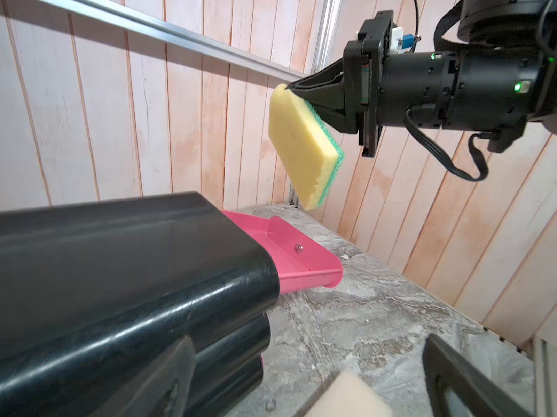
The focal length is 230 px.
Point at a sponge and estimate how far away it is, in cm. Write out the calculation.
Pixel: (310, 152)
Edges: (279, 85), (327, 193)
Apparent size = sqrt((327 - 279)^2 + (193 - 85)^2) = 118 px
Real size: about 11.7 cm
Depth = focal length * real size / apparent size = 230 * 11.7 / 118 = 22.8 cm
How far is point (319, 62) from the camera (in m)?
0.708
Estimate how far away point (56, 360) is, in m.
0.123
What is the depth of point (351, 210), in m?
0.745
